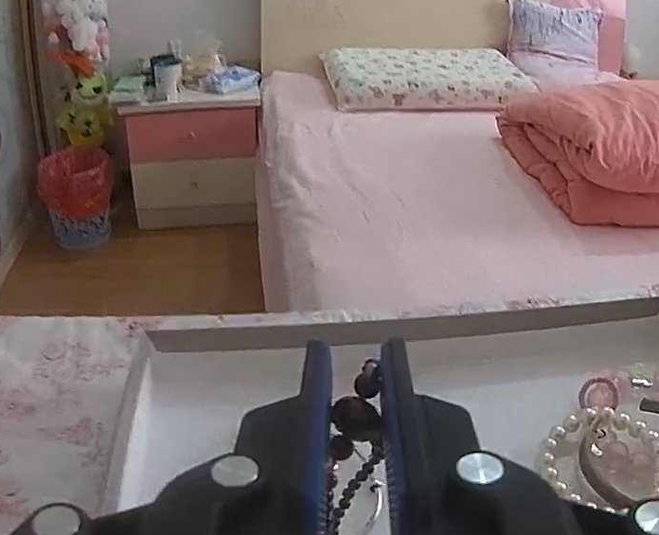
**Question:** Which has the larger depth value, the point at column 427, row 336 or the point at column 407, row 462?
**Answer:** the point at column 427, row 336

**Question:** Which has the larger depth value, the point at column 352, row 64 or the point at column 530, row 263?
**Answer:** the point at column 352, row 64

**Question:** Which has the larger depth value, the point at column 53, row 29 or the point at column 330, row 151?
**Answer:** the point at column 53, row 29

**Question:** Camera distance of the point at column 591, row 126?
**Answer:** approximately 1069 mm

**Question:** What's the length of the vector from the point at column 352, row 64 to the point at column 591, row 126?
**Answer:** approximately 929 mm

